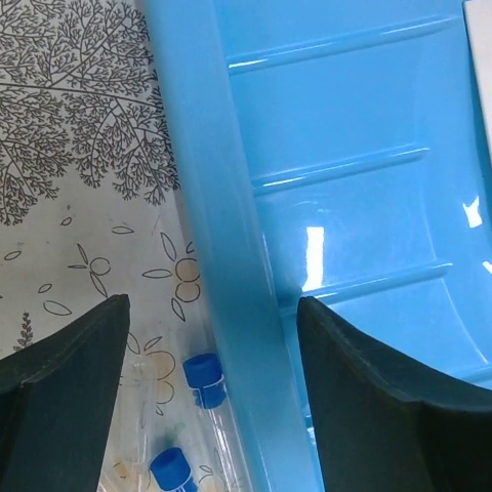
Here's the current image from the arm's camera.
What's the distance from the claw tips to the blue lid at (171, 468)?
approx 62 millimetres
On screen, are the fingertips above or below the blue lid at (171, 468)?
above
